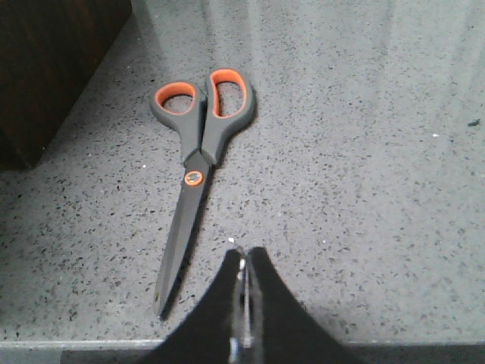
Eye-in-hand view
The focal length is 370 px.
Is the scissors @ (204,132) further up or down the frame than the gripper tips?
up

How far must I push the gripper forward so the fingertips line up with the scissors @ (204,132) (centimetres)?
14.5

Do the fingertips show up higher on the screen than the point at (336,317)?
yes

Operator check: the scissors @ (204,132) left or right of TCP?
left

